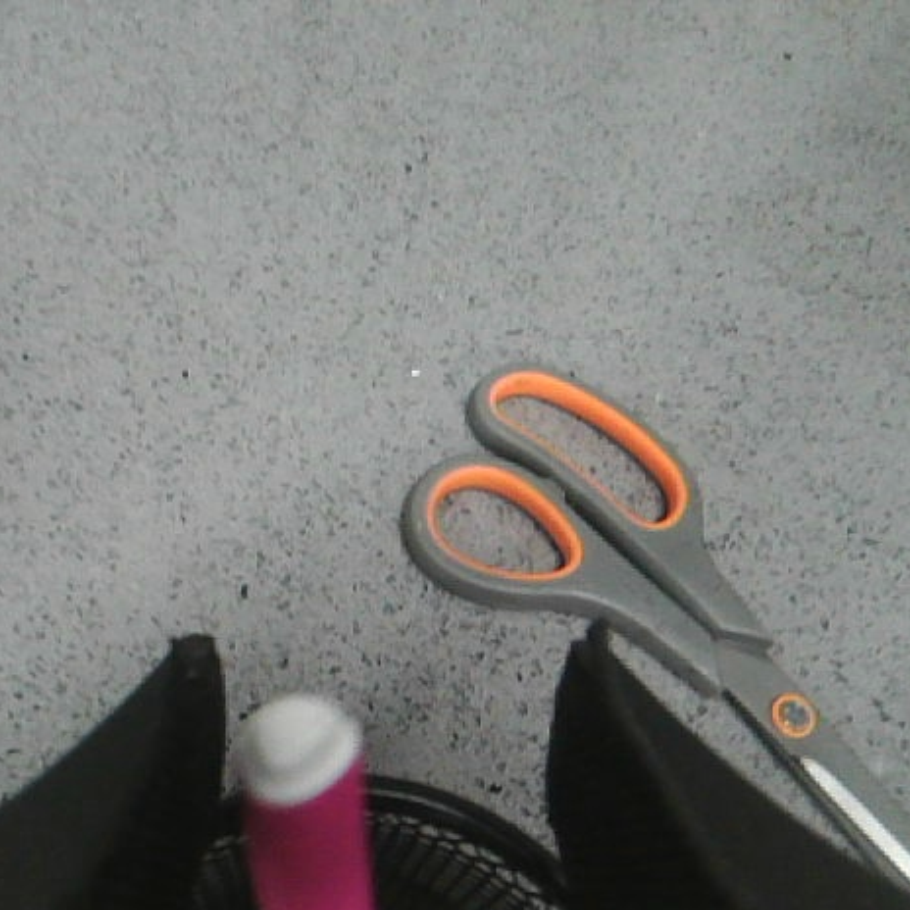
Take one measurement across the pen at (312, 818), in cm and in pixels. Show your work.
Actual size ≈ 1.7 cm
Edge pixels: (244, 823), (368, 814)
Apparent size = √((368 − 244)² + (823 − 814)²) = 124 px
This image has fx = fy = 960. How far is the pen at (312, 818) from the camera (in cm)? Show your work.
Depth = focal length × actual size / apparent size = 960 × 1.7 / 124 = 13.2 cm
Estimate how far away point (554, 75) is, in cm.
39.1
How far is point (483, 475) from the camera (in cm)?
27.6
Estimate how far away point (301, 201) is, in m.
0.337
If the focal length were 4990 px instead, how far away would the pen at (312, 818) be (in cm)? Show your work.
Depth = focal length × actual size / apparent size = 4990 × 1.7 / 124 = 68.4 cm
